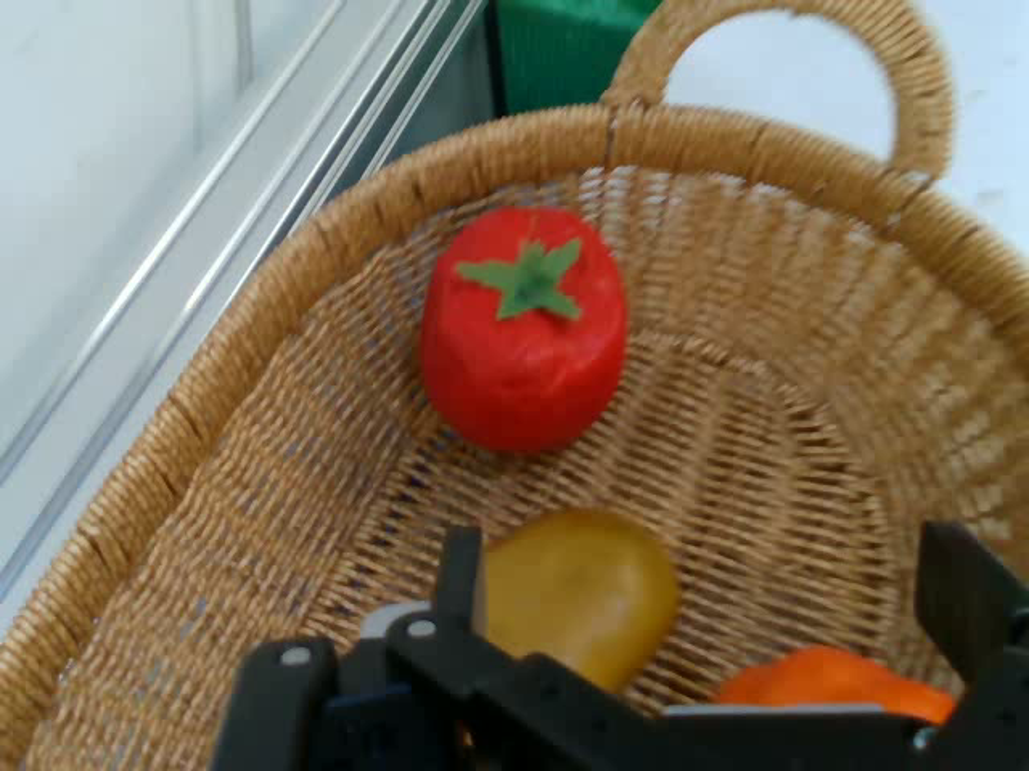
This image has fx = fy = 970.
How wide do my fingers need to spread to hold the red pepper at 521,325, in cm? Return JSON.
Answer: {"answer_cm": 6.2}
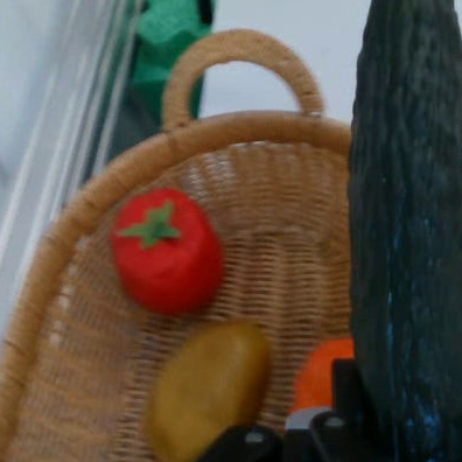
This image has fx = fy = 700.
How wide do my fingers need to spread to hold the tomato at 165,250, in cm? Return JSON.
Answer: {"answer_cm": 6.2}
